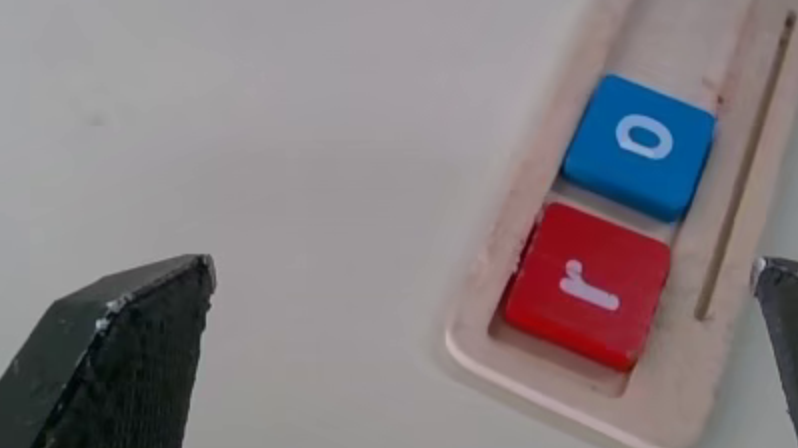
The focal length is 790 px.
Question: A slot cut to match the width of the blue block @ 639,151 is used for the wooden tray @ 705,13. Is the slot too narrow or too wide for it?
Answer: too narrow

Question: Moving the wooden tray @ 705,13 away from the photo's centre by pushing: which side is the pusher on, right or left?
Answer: left

